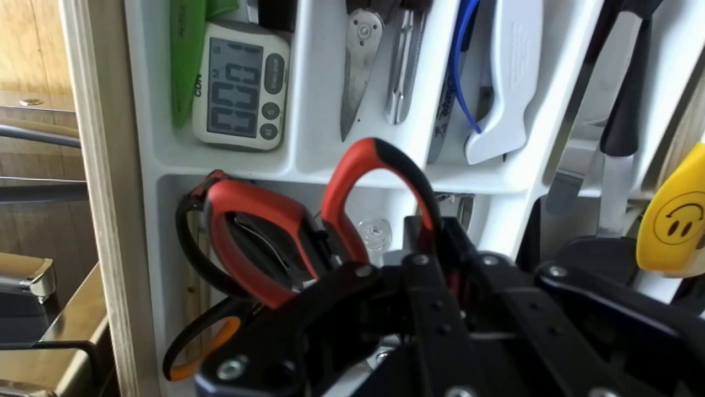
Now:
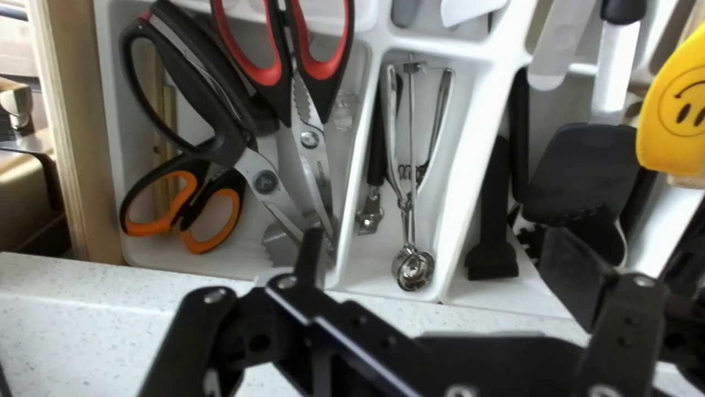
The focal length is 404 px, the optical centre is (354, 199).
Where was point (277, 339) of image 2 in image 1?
on the gripper
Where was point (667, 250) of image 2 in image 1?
hidden
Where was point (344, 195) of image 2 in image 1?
hidden
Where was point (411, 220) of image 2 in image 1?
hidden
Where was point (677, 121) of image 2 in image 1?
[668, 234]
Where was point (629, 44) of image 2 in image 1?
[626, 173]
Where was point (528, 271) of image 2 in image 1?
hidden
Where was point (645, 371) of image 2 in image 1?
on the gripper
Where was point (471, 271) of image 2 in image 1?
hidden
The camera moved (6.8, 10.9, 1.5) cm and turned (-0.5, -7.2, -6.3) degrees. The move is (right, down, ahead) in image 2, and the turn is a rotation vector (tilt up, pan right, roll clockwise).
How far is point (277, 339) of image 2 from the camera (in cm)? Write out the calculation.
Match in image 1: it moves with the camera, so can't triangulate
Estimated depth: about 11.5 cm
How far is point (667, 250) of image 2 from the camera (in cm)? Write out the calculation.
Match in image 1: hidden, so can't triangulate
Estimated depth: about 35.1 cm
